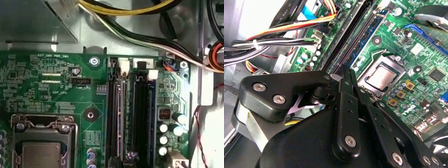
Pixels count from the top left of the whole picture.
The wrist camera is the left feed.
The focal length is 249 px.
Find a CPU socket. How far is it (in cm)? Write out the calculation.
Position in the image: (42, 158)
Edges: (12, 156), (76, 156)
Apparent size = 76 - 12 = 64 px
True size ≈ 5.0 cm
Depth = focal length · true size / apparent size = 249 · 5.0 / 64 = 19.5 cm
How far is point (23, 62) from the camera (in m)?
0.200
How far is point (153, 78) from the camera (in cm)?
18.2
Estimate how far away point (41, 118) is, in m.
0.198
